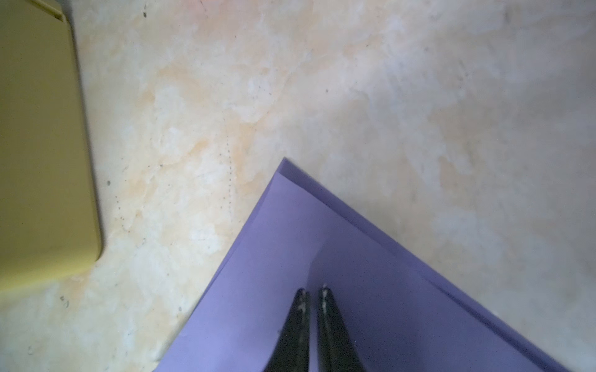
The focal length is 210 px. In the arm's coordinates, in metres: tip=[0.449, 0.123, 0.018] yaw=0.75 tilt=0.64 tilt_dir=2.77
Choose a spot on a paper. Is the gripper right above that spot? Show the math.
Paper: at (305, 243)
Spot straight below the gripper: (310, 297)
Gap right in the picture ≈ -0.003 m
Gap up in the picture ≈ 0.023 m
Picture right, in the arm's axes = (cos(yaw), sin(yaw)) = (cos(0.75), sin(0.75)) = (0.732, 0.682)
Picture up, in the arm's axes = (-sin(yaw), cos(yaw)) = (-0.682, 0.732)
Move = gap right * picture right + gap up * picture up = -0.003 * (0.732, 0.682) + 0.023 * (-0.682, 0.732) = (-0.018, 0.015) m
Goal = tip + move = (0.449, 0.123) + (-0.018, 0.015) = (0.431, 0.138) m
Distance to move = sqrt((-0.018)^2 + 0.015^2) = 0.023 m
Lined up (within 0.02 m)? 0.023 >= 0.02, so no
